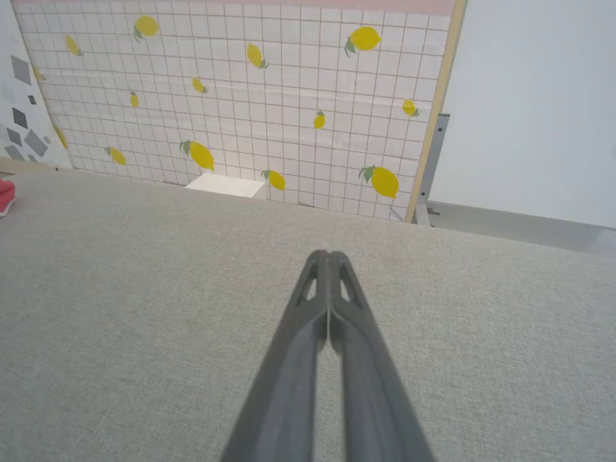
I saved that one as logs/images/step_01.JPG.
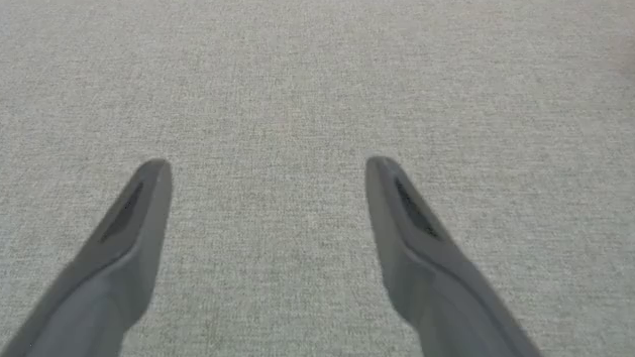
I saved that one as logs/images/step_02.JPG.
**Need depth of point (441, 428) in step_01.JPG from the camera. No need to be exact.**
21 centimetres

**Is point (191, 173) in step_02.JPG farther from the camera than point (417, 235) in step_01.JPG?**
no

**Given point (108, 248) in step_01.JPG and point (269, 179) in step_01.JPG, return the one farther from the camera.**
point (269, 179) in step_01.JPG

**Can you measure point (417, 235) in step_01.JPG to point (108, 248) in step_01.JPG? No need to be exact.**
37 centimetres

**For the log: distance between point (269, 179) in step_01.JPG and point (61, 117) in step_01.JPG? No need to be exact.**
76 centimetres

